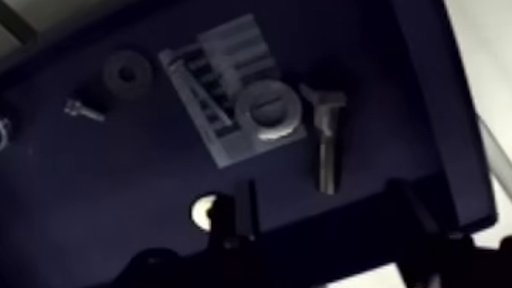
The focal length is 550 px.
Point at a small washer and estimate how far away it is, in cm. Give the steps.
Location: (267, 101)
Edges: (236, 110), (301, 110)
Size in the image = 301 − 236 = 65 px
Real size ≈ 2.3 cm
Distance from the camera = focal length × real size / size in the image = 550 × 2.3 / 65 = 19.5 cm
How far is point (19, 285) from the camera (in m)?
0.233
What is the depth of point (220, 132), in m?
0.198
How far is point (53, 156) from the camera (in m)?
0.208
